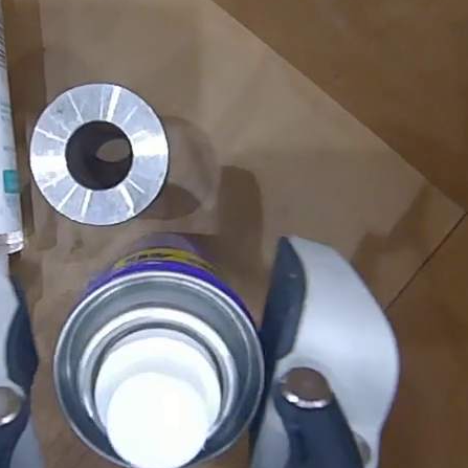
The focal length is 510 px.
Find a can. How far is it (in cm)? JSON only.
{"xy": [160, 363], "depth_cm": 8.3}
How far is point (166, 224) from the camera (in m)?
0.192
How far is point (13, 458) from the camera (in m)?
0.079
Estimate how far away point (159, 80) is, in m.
0.182
